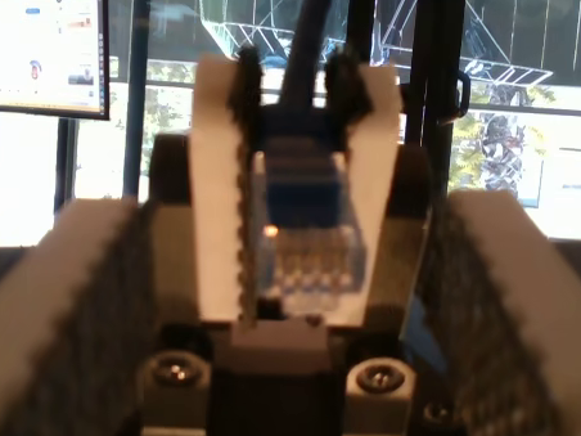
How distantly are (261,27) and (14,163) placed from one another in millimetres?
957

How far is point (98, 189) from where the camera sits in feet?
8.832

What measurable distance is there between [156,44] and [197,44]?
0.143 metres

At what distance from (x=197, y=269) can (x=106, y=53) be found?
6.657ft

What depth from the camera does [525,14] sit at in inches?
116.09

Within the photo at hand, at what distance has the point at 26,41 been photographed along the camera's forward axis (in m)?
2.114

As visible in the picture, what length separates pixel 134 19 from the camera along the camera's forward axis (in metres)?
2.632

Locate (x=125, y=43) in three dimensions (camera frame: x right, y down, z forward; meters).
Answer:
(-0.551, -0.583, 2.629)

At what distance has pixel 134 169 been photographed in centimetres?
266.2

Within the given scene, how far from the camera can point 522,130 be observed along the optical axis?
3.035 metres

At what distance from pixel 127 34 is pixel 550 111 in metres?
1.606

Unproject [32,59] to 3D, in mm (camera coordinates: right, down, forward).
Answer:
(-687, -422, 2111)

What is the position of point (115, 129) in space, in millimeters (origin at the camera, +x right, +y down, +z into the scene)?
(-592, -299, 2656)

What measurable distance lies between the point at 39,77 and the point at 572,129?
1982mm

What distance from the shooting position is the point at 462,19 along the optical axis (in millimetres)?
2512

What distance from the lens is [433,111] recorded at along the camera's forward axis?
251.9 centimetres

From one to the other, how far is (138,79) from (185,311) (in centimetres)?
264.6

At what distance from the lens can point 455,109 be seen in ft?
8.254
